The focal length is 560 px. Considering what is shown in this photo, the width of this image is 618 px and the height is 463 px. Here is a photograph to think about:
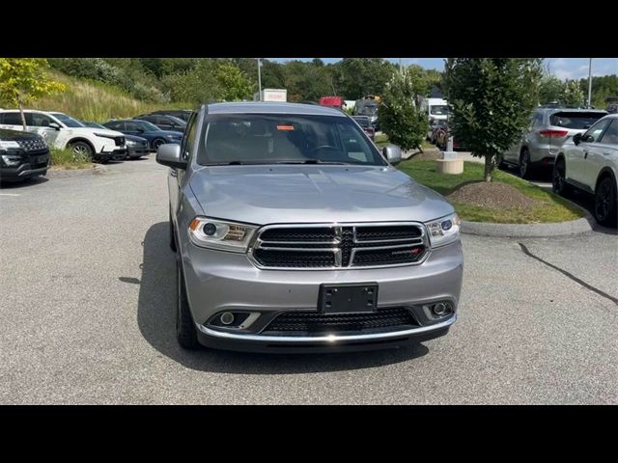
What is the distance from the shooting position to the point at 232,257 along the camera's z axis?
3402 millimetres

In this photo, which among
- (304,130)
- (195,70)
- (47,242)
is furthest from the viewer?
(195,70)

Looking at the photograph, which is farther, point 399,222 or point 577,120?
point 577,120

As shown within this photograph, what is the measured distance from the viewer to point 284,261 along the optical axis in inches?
135

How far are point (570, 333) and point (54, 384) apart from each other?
3872 mm

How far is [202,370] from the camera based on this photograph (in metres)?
3.73

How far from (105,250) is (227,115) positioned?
2.85m

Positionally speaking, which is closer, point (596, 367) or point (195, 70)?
point (596, 367)

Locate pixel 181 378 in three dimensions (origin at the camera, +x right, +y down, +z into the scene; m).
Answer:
(-0.84, 0.96, 3.62)

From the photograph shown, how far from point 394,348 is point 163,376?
62.9 inches

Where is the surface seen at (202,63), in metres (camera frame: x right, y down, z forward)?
(-9.39, -14.83, 48.88)

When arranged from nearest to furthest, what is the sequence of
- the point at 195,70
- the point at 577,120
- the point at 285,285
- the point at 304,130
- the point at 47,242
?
1. the point at 285,285
2. the point at 304,130
3. the point at 47,242
4. the point at 577,120
5. the point at 195,70

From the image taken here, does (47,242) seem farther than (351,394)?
Yes

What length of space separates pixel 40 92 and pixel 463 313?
16.0 metres

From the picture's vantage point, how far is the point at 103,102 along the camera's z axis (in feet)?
121

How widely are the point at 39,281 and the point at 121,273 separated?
0.80m

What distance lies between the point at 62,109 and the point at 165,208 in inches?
1060

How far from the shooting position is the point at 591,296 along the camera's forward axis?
214 inches

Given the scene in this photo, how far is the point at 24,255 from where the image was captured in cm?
667

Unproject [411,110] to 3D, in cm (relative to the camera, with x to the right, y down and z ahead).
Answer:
(320, -378, 1730)

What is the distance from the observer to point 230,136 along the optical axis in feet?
16.2

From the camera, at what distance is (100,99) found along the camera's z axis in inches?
1464

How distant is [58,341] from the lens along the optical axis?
417cm
